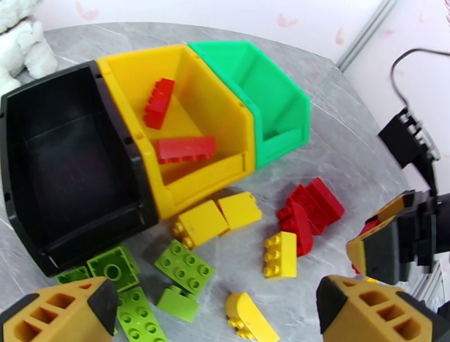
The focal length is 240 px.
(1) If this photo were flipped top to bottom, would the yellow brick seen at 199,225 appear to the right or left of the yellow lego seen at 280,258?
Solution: left
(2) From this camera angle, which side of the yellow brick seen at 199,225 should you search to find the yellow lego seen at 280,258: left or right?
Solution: right
